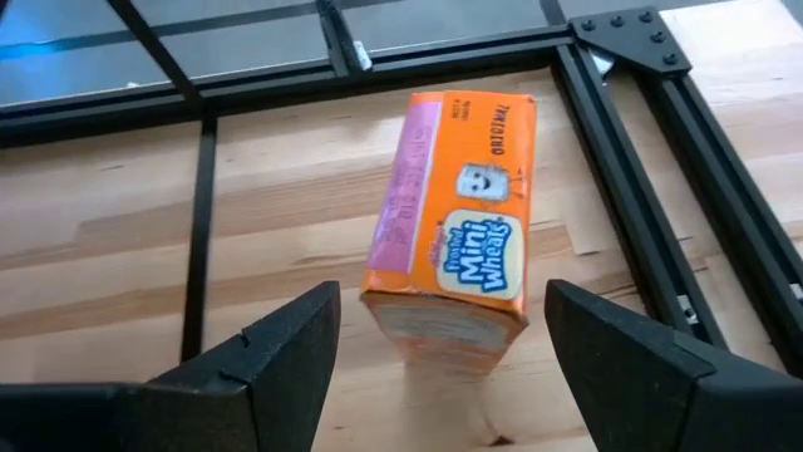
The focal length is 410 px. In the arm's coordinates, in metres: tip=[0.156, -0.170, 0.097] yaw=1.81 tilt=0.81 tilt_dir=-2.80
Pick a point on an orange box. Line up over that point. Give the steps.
Orange box: pixel (444, 299)
Spot straight below the gripper: (448, 295)
Gap right in the picture ≈ -0.002 m
Gap up in the picture ≈ -0.004 m
Picture right, in the arm's axes = (cos(yaw), sin(yaw)) = (cos(1.81), sin(1.81)) = (-0.237, 0.972)
Picture up, in the arm's axes = (-sin(yaw), cos(yaw)) = (-0.972, -0.237)
Move = gap right · picture right + gap up · picture up = -0.002 · (-0.237, 0.972) + (-0.004) · (-0.972, -0.237) = (0.004, -0.001) m
Target = tip + move = (0.156, -0.170) + (0.004, -0.001) = (0.160, -0.171) m
Length of the move = √(0.004² + (-0.001)²) = 0.004 m
Lined up before the move (within 0.02 m)? 0.004 < 0.02, so yes
